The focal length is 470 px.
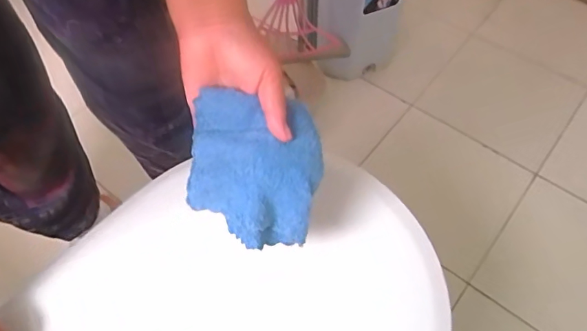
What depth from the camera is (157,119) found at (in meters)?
0.629

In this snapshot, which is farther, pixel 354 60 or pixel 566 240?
pixel 354 60

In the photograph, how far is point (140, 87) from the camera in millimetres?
583

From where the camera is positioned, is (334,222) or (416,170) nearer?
(334,222)

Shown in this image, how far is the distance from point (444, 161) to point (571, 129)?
0.947 feet

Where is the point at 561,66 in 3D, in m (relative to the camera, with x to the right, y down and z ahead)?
(0.655, -0.242, 1.173)

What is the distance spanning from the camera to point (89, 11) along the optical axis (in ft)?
1.616

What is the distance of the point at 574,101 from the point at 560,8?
0.322 metres

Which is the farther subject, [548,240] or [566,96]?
[566,96]

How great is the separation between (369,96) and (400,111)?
0.297ft

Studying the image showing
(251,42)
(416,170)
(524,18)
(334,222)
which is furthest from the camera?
(524,18)

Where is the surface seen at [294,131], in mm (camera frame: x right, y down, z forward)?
(1, -28, 390)

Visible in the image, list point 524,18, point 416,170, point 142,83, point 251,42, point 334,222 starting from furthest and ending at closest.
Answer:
point 524,18 > point 416,170 > point 142,83 > point 334,222 > point 251,42

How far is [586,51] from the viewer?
1181 millimetres

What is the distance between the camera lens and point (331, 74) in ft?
4.035

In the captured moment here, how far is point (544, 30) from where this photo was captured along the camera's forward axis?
1.238 metres

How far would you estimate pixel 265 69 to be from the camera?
37.2 centimetres

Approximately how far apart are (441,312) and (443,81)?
2.686 feet

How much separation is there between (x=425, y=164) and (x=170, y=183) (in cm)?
72.3

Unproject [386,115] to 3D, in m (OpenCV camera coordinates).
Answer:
(0.226, -0.122, 1.154)

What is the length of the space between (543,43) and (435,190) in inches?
20.60

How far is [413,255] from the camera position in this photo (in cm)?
45.3

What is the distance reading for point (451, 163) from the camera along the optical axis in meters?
1.056
